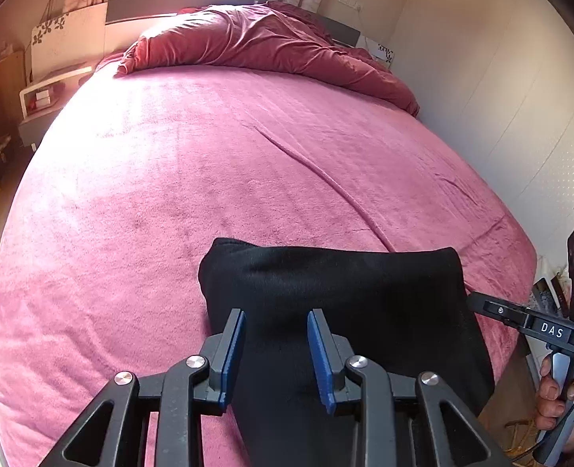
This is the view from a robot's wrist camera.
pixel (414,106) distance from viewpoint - 126.4 centimeters
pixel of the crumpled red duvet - (265,48)
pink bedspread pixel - (201,179)
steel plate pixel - no steel plate visible
